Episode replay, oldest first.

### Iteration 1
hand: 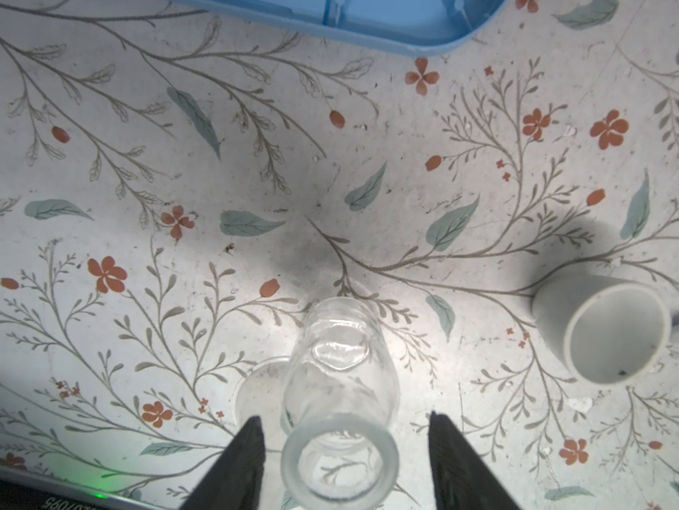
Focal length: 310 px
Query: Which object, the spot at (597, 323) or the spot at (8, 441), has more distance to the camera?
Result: the spot at (8, 441)
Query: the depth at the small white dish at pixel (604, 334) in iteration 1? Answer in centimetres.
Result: approx. 14.3 centimeters

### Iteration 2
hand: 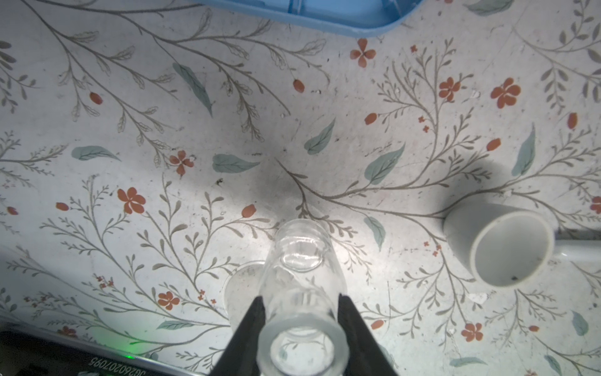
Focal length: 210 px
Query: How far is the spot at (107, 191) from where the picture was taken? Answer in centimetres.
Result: approx. 14.8 centimeters
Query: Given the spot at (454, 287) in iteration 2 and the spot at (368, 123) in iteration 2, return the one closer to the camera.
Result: the spot at (368, 123) in iteration 2
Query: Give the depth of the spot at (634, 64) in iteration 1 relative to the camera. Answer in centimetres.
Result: approx. 13.8 centimeters
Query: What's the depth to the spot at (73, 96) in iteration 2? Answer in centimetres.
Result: approx. 13.4 centimeters
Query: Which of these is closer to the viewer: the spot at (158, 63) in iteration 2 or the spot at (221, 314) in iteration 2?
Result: the spot at (158, 63) in iteration 2
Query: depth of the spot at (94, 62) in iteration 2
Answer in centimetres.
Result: approx. 13.0 centimeters
